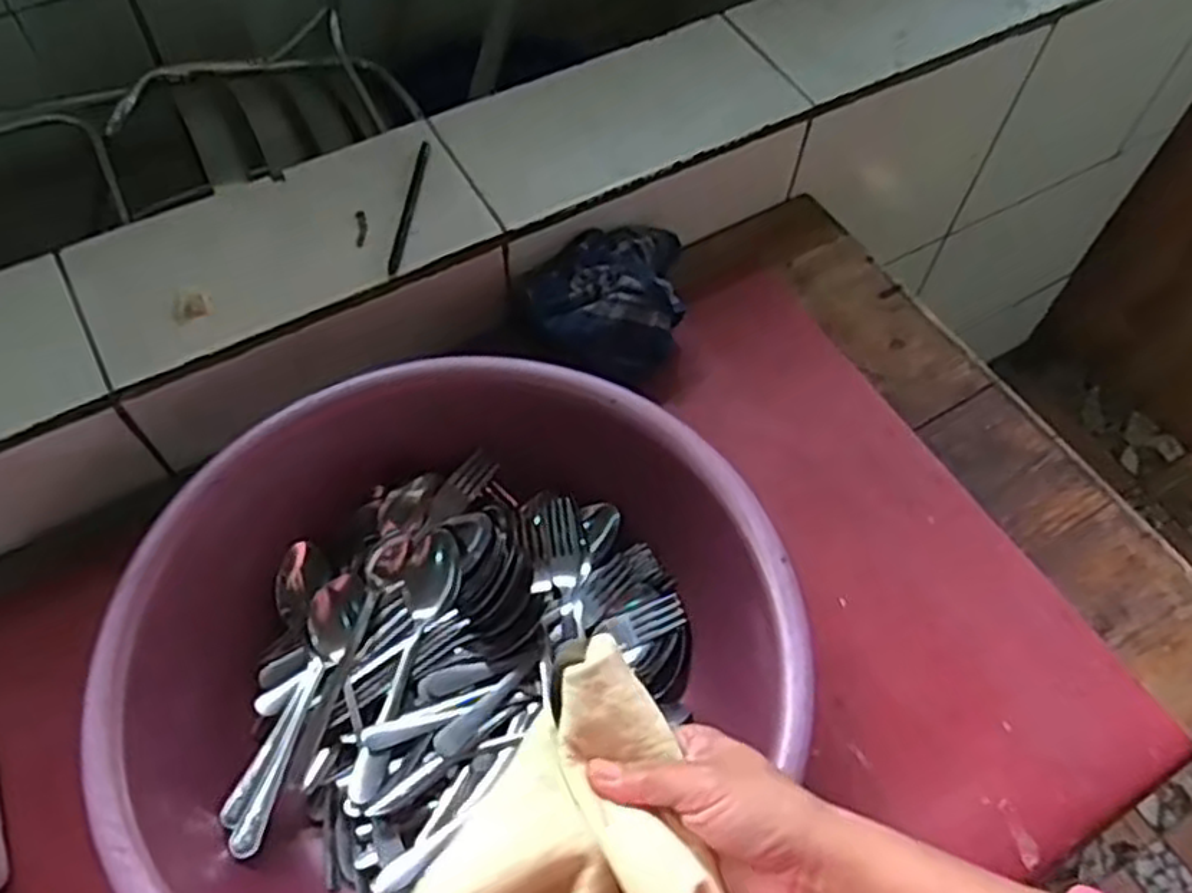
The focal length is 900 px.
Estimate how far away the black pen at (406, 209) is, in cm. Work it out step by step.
Opposite edges: (427, 141), (390, 277)
True size across the line of sight ≈ 11.0 cm
Size in the image = √((427 − 390)² + (277 − 141)²) = 141 px
Depth = focal length × true size / size in the image = 900 × 11.0 / 141 = 70.2 cm
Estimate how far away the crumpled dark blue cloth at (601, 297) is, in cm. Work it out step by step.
Opposite edges: (517, 307), (685, 307)
True size across the line of sight ≈ 13.6 cm
Size in the image = 685 − 517 = 168 px
Depth = focal length × true size / size in the image = 900 × 13.6 / 168 = 72.9 cm
